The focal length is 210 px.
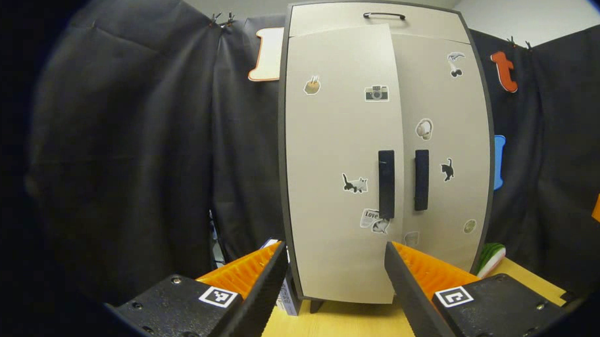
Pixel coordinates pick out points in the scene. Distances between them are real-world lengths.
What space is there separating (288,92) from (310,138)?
0.12 m

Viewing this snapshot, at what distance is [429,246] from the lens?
1.184ft

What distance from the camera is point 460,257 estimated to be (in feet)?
1.16

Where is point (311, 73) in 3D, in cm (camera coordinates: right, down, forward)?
(1.7, -21.5, 38.3)

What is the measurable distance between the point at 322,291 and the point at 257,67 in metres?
0.89

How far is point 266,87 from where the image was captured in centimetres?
76.8

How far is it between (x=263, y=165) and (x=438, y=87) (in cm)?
67.1

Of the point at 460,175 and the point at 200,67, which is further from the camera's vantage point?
the point at 200,67

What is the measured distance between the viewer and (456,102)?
0.31 meters

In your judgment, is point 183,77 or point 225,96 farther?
point 225,96

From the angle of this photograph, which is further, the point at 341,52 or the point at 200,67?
the point at 200,67

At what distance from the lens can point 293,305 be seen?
521 mm

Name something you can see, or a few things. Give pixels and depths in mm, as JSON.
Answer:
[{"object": "small white box", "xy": [289, 303], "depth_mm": 524}, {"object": "white cabinet", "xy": [379, 18], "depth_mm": 369}]

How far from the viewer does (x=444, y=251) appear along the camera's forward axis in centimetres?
35.8

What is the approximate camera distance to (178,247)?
583mm

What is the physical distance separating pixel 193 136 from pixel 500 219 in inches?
50.45

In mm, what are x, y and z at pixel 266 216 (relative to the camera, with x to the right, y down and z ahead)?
(-143, 227, 852)

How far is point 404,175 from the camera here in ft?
1.14
